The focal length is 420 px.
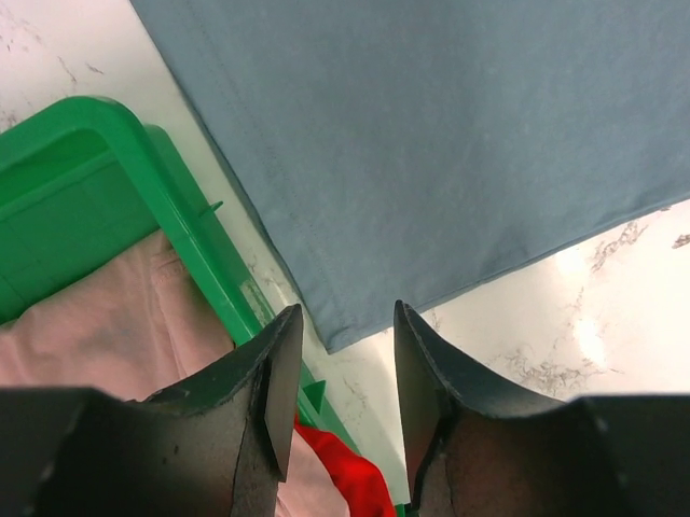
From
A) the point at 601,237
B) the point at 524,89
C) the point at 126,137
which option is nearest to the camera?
the point at 126,137

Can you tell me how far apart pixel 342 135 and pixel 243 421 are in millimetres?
173

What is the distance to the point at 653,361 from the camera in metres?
0.265

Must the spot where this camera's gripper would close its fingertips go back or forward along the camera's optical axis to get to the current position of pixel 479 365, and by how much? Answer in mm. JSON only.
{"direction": "back", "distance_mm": 56}

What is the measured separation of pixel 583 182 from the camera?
0.222 metres

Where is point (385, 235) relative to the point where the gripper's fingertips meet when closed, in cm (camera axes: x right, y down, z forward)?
(2.1, -3.2, 8.6)

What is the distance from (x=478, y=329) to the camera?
0.847ft

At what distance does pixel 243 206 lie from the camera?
0.755 feet

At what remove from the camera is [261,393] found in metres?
0.080

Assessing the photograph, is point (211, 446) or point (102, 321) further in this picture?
point (102, 321)

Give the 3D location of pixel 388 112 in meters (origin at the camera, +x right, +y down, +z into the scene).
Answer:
(0.019, -0.074, 0.210)

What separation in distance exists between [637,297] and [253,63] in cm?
25.1

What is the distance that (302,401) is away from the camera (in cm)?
20.6

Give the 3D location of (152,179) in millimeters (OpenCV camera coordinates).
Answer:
(-75, -30, 158)

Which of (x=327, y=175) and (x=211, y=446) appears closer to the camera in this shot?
(x=211, y=446)

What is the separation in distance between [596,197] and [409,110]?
112 mm

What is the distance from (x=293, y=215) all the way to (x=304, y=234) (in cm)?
1.2

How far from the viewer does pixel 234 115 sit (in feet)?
0.694

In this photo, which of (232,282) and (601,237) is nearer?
(232,282)

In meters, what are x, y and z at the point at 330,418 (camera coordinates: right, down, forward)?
(-0.013, 0.098, 0.260)

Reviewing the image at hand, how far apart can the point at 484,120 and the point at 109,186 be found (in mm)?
196

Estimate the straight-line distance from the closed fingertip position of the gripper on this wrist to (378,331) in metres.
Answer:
0.113

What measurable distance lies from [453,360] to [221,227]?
0.167 meters

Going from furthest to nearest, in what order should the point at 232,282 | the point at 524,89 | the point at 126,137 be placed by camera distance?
the point at 524,89 > the point at 232,282 > the point at 126,137

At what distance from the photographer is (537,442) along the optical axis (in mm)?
42

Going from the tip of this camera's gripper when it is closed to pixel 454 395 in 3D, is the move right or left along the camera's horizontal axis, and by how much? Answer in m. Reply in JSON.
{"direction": "right", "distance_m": 0.019}

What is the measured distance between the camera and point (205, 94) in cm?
20.8
